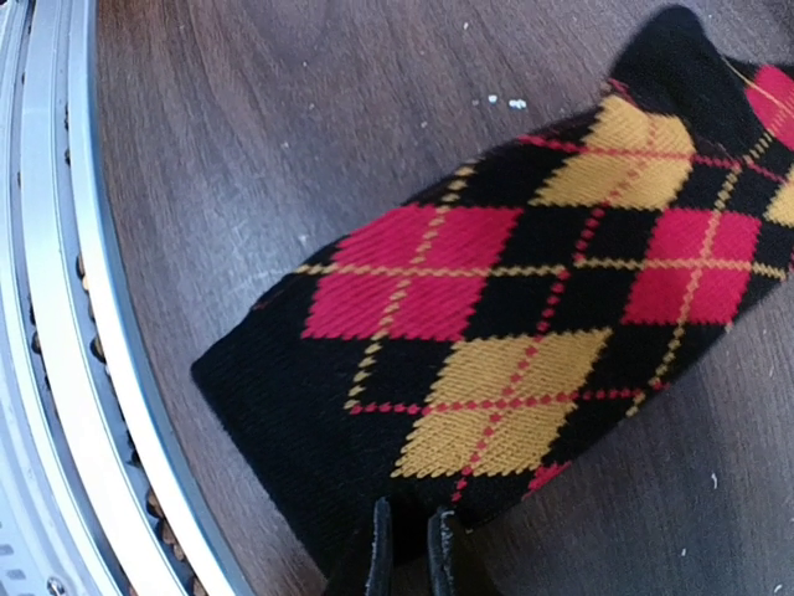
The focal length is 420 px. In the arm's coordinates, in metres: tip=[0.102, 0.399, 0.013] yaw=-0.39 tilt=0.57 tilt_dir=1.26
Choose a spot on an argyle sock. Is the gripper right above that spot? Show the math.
Argyle sock: at (437, 363)
Where the gripper would land: (410, 516)
Error right in the image ≈ 0.007 m
Error up in the image ≈ 0.040 m
Image right, in the arm's axes = (cos(yaw), sin(yaw)) = (cos(-0.39), sin(-0.39)) = (0.925, -0.380)
Image up, in the arm's axes = (-sin(yaw), cos(yaw)) = (0.380, 0.925)
Move = error right × image right + error up × image up = 0.007 × (0.925, -0.380) + 0.040 × (0.380, 0.925) = (0.022, 0.034) m
Target = tip + move = (0.102, 0.399) + (0.022, 0.034) = (0.124, 0.433) m
Length of the move = √(0.022² + 0.034²) = 0.040 m
Lined up (within 0.02 m)? 0.040 ≥ 0.02, so no
